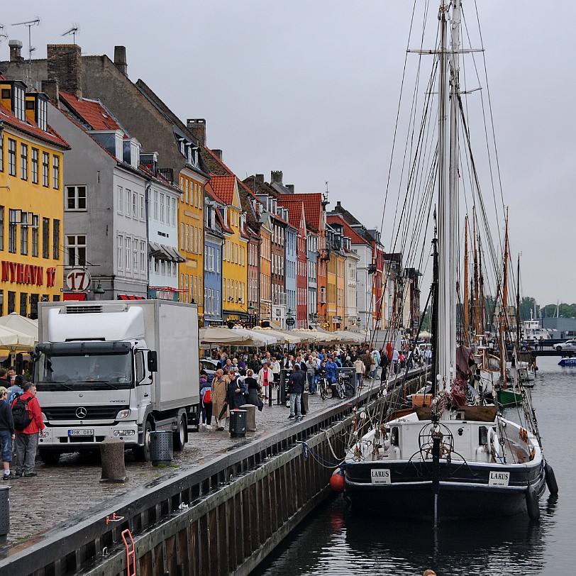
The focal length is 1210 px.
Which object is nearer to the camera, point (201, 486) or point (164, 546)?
point (164, 546)

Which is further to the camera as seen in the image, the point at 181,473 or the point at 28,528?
the point at 181,473

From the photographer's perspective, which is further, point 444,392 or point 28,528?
point 444,392

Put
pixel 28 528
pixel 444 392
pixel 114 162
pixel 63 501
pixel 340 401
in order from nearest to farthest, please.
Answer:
pixel 28 528, pixel 63 501, pixel 444 392, pixel 340 401, pixel 114 162

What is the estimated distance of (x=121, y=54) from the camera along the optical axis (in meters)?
79.2

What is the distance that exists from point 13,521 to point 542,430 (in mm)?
42521

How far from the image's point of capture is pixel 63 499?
18797 mm

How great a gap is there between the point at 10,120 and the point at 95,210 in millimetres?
14710

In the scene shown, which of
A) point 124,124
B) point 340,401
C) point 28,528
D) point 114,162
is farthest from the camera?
point 124,124

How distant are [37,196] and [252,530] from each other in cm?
3358

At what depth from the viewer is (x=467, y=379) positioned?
34.3m

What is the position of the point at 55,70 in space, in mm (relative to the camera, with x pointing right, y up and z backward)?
(-13118, 12276, -68125)

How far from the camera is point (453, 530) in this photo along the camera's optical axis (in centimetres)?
2708

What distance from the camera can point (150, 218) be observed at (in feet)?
240

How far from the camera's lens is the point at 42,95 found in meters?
55.1

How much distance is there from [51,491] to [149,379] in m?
5.68

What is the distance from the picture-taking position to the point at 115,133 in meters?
66.1

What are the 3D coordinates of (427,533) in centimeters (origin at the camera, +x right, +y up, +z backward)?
(312, -549, -2703)

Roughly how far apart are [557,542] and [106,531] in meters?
14.8

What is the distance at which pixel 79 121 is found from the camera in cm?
6625

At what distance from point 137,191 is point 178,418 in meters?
43.7

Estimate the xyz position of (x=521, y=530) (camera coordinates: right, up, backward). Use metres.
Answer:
(5.37, -5.58, -27.80)

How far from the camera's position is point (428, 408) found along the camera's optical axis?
29562mm
